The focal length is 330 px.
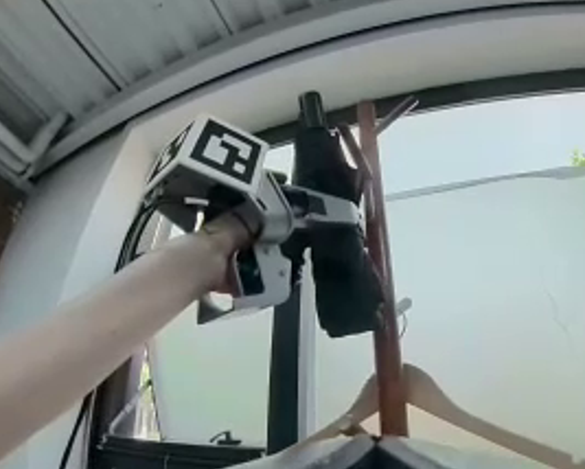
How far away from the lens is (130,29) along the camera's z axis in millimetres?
1641

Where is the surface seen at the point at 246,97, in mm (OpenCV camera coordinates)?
(-237, -660, 1606)

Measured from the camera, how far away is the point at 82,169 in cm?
186.4

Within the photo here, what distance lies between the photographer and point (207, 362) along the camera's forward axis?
128.8cm

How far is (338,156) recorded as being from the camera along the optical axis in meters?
0.38

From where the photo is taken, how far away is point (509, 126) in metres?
1.18

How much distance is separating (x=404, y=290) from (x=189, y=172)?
0.90m

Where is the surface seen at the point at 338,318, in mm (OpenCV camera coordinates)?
(45, 85, 325)

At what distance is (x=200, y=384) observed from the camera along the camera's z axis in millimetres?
1267

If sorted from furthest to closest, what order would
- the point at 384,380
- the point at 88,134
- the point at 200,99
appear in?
the point at 88,134 > the point at 200,99 > the point at 384,380

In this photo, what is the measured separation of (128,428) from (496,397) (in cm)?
152.5

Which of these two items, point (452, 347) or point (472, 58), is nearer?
point (452, 347)

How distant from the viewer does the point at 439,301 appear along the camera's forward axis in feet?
3.04

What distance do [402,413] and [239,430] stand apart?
1009 millimetres

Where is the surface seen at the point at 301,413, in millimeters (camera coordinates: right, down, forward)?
(7, 508, 874)

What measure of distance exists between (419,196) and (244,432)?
109.6 cm

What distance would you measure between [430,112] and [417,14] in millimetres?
440

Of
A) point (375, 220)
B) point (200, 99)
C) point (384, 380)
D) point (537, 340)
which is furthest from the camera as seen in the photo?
point (200, 99)

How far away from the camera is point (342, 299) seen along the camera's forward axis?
0.32 metres

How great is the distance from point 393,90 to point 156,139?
1.29m

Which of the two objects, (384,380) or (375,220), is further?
(375,220)

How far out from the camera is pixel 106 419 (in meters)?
1.31

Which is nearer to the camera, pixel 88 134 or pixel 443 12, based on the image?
pixel 443 12
